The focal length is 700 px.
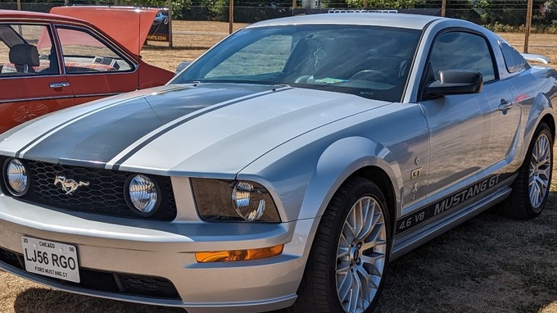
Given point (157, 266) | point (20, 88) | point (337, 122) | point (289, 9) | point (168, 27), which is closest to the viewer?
point (157, 266)

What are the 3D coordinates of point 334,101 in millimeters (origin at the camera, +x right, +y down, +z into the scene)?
(284, -280, 3537)

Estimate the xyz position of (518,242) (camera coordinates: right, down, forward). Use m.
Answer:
(1.59, 0.57, 4.64)

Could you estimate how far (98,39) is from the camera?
630 centimetres

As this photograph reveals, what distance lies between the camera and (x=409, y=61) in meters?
3.88

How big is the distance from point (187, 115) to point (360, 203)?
0.89 meters

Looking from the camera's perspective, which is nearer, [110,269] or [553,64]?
[110,269]

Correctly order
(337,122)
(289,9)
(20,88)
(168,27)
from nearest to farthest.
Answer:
1. (337,122)
2. (20,88)
3. (168,27)
4. (289,9)

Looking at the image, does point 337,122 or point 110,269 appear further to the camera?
point 337,122

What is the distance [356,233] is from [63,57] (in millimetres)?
3606

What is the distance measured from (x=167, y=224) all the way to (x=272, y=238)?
1.33 feet

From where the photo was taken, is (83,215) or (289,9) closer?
(83,215)

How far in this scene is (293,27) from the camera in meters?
4.46

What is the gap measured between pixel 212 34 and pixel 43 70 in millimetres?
24742

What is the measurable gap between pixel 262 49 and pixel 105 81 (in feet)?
6.94

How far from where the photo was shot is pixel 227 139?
287 centimetres

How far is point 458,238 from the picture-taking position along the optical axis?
185 inches

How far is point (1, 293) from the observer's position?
11.4ft

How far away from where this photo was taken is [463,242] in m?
4.60

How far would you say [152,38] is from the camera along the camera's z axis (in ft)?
79.3

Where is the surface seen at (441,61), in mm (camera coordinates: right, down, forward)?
(977, -571, 4187)

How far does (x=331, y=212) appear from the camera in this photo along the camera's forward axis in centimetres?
288

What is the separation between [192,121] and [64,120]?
2.14 feet
